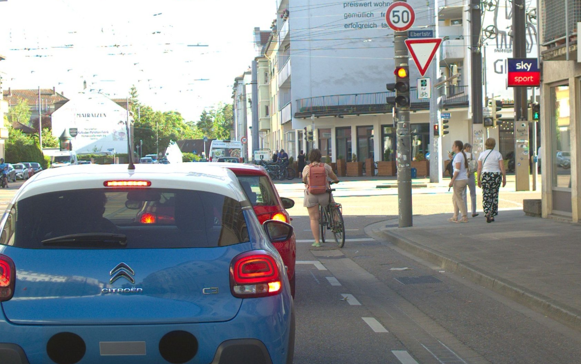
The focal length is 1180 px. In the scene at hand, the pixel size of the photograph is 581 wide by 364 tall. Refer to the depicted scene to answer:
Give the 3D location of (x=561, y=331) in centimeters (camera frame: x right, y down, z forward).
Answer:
(235, 129, 1026)

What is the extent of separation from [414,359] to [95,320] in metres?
4.04

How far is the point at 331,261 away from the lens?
17.9 metres

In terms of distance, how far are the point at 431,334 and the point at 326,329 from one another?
3.07ft

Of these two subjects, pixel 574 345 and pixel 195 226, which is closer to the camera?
pixel 195 226

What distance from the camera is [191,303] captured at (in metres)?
5.63

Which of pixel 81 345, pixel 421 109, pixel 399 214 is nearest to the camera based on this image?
pixel 81 345

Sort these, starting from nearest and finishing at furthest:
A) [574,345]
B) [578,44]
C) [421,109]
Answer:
[574,345] < [578,44] < [421,109]

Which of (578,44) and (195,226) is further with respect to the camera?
(578,44)

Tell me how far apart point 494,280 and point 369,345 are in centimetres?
421

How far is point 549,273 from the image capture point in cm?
1357

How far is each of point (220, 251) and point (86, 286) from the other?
66cm

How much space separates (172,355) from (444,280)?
9.30 metres

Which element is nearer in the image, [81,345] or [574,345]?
[81,345]

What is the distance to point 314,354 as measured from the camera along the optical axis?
30.5 ft

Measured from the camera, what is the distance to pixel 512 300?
12.3 m

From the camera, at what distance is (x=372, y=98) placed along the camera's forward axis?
7405 cm

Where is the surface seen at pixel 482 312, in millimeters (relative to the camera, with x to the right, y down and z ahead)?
(1857, 1256, 11452)

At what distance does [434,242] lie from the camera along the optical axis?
1875 centimetres

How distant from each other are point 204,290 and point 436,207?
1014 inches

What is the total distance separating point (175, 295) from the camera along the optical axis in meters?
5.62

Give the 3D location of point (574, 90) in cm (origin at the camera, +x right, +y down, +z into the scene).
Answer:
(553, -177, 2299)

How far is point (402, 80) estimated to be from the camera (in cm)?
7417
